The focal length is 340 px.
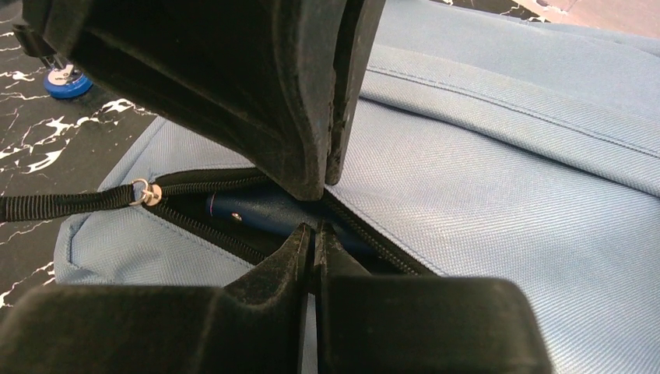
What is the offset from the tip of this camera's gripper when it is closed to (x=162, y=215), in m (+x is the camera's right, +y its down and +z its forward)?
(-0.068, -0.006, 0.001)

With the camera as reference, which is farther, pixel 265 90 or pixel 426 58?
pixel 426 58

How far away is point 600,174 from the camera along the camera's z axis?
0.16m

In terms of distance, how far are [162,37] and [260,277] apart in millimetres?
58

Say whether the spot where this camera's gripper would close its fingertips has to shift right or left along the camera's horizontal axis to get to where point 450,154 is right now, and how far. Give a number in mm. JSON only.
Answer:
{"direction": "right", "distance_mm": 64}

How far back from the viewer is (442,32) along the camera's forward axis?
228 mm

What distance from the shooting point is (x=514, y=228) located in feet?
0.46

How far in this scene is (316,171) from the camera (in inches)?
3.82

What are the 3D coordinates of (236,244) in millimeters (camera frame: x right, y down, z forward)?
(-43, 25, 156)

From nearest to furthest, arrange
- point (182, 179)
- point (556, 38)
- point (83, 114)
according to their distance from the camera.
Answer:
point (182, 179) < point (556, 38) < point (83, 114)

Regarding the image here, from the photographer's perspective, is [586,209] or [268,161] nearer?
[268,161]

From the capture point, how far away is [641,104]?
0.652ft

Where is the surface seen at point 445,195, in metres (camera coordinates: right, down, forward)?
(0.048, 0.002, 0.142)

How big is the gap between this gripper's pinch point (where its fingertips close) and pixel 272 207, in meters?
0.02

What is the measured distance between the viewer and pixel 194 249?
0.15m

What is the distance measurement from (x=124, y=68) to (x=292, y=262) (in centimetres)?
6.5

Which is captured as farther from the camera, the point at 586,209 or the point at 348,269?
the point at 586,209

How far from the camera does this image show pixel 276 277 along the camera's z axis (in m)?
0.08

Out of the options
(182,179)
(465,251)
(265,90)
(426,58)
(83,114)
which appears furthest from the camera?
(83,114)

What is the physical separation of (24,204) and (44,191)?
5.63 inches

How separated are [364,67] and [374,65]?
103 millimetres

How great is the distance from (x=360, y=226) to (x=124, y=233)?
0.11 m

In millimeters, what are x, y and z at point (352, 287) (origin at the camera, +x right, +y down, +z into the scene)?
(2, 10, 33)

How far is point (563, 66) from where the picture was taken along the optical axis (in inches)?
8.37

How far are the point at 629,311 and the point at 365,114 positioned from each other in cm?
14.7

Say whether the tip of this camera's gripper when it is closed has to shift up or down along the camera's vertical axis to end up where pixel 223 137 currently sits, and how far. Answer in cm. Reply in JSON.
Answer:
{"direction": "up", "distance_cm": 3.3}

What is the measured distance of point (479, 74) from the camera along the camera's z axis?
0.18m
